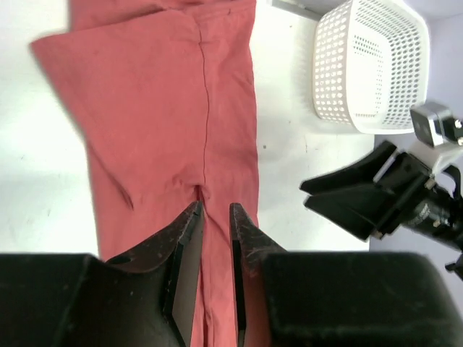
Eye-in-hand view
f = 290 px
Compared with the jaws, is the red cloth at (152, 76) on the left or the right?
left
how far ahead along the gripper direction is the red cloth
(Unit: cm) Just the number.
20.3
